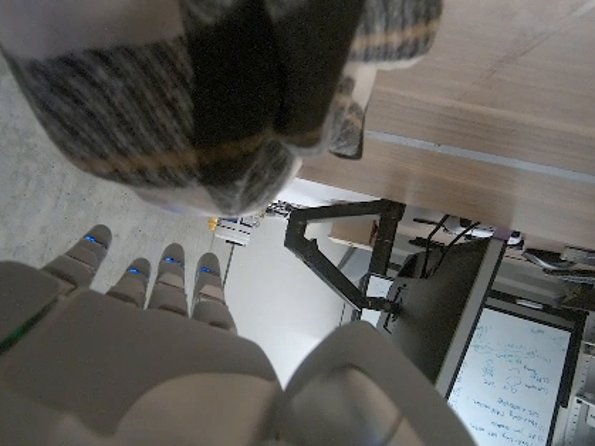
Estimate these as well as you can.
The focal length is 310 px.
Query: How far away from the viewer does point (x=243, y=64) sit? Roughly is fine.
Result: The camera is 7 centimeters from point (x=243, y=64).
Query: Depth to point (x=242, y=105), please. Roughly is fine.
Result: The camera is 7 centimeters from point (x=242, y=105).
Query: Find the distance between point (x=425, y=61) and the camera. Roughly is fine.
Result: Around 24 centimeters.
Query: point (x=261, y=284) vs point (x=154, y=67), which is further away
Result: Point (x=261, y=284) lies farther out.
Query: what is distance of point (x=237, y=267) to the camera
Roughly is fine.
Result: I'd say 226 centimeters.
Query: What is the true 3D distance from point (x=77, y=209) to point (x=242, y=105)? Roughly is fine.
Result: They're about 51 centimeters apart.
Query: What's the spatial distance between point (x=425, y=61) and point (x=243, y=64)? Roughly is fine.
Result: That's roughly 20 centimeters.
